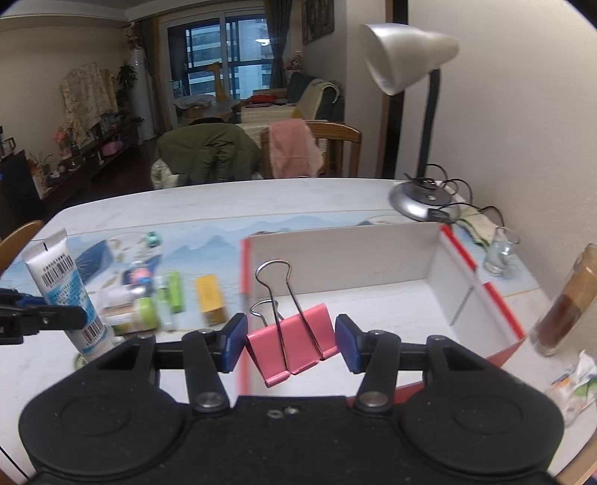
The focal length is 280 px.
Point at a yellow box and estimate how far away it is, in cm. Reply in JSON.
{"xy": [211, 299], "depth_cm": 36.6}
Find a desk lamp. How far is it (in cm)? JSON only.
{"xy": [422, 202], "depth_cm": 56.7}
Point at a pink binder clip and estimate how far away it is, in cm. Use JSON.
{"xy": [295, 343], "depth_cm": 13.8}
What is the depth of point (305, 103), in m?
2.20
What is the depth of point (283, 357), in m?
0.14
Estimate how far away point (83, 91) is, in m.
2.39
